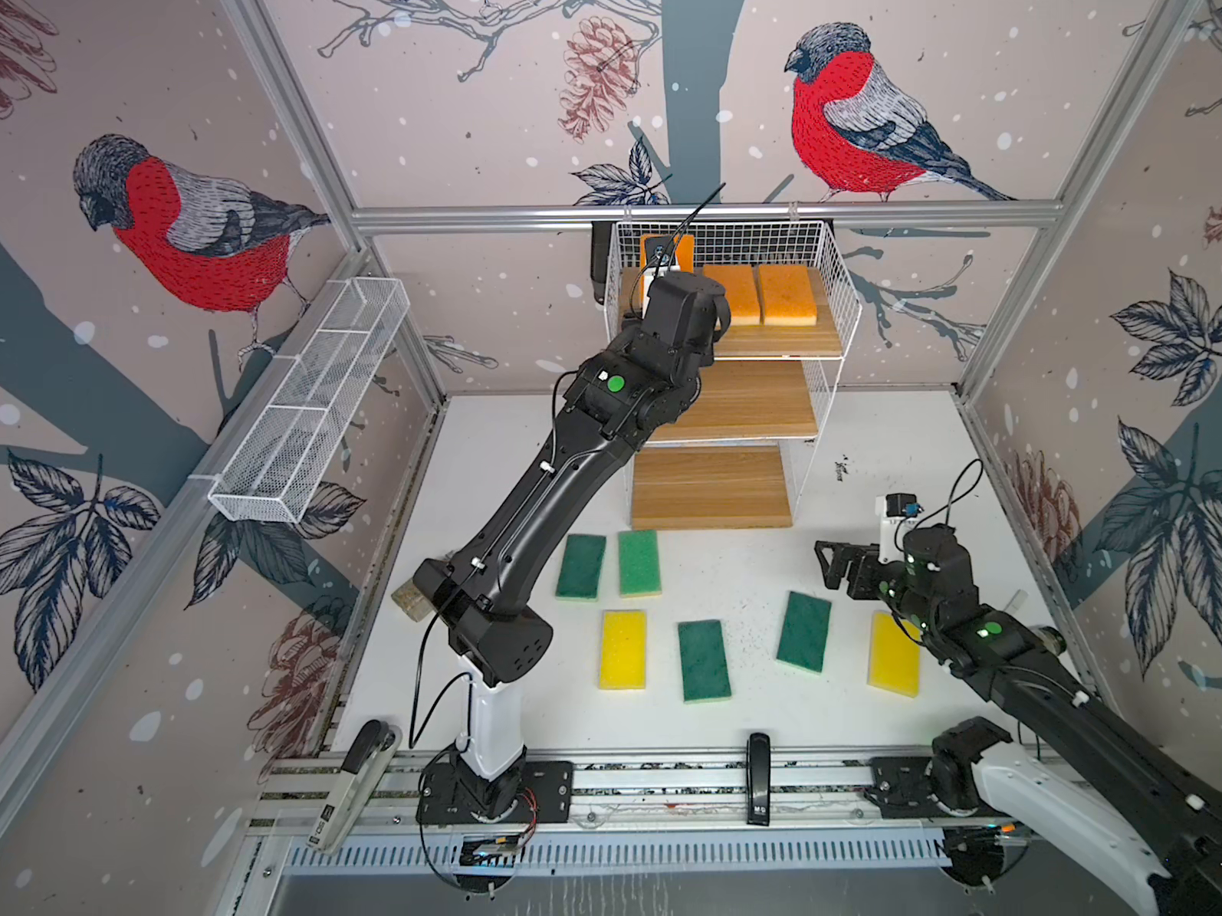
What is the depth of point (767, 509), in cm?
103.2
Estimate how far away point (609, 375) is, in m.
0.488
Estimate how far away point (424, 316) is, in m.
1.116
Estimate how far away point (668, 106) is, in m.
0.854
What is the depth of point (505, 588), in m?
0.458
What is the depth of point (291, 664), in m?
0.816
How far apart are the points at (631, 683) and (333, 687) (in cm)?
48.2
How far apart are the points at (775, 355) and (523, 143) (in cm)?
54.3
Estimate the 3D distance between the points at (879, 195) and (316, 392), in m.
0.949
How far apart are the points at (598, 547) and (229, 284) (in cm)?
64.2
